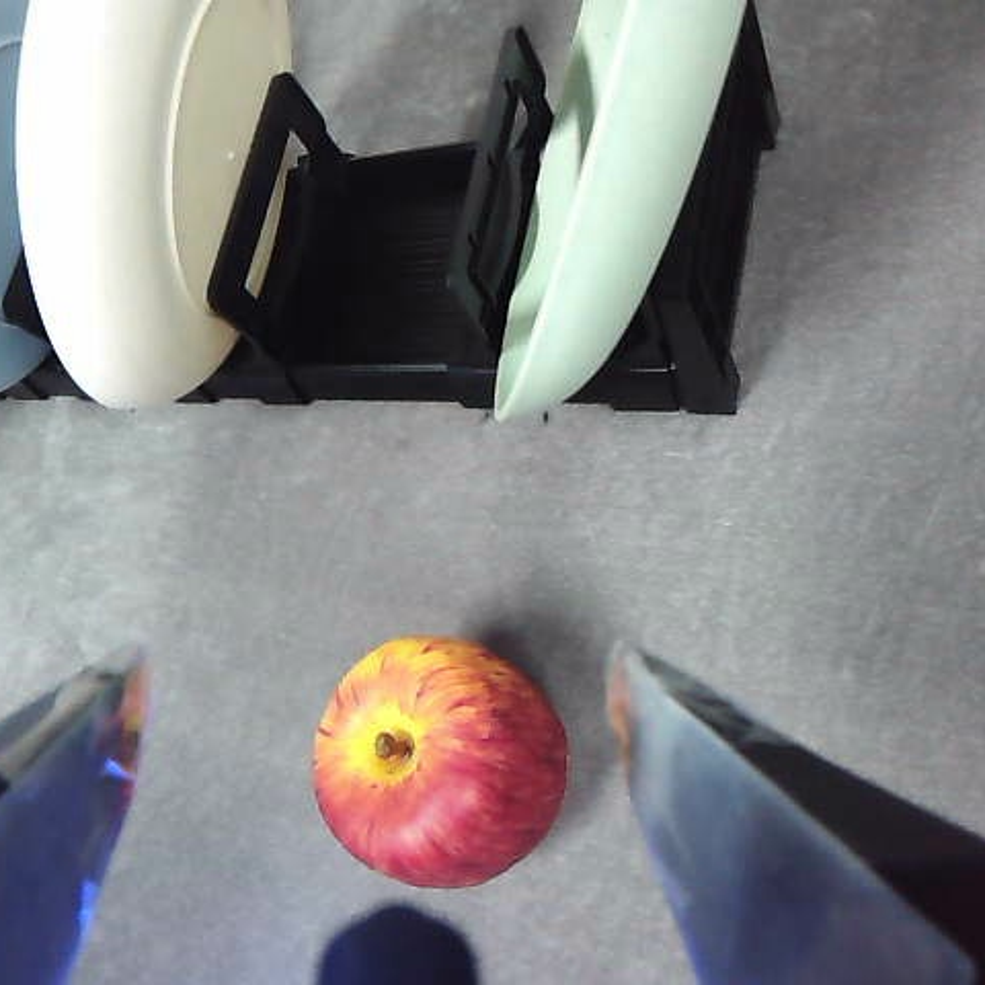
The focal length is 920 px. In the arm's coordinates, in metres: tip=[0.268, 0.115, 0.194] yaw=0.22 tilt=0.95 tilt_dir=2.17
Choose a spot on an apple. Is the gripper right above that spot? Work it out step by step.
Apple: at (442, 747)
Spot straight below the gripper: (652, 835)
Gap right in the picture ≈ -0.041 m
Gap up in the picture ≈ 0.016 m
Picture right, in the arm's axes = (cos(yaw), sin(yaw)) = (cos(0.22), sin(0.22)) = (0.976, 0.218)
Picture up, in the arm's axes = (-sin(yaw), cos(yaw)) = (-0.218, 0.976)
Move = gap right · picture right + gap up · picture up = -0.041 · (0.976, 0.218) + 0.016 · (-0.218, 0.976) = (-0.044, 0.007) m
Target = tip + move = (0.268, 0.115) + (-0.044, 0.007) = (0.224, 0.122) m
Length of the move = √((-0.044)² + 0.007²) = 0.045 m
Lined up (within 0.02 m)? 0.045 ≥ 0.02, so no
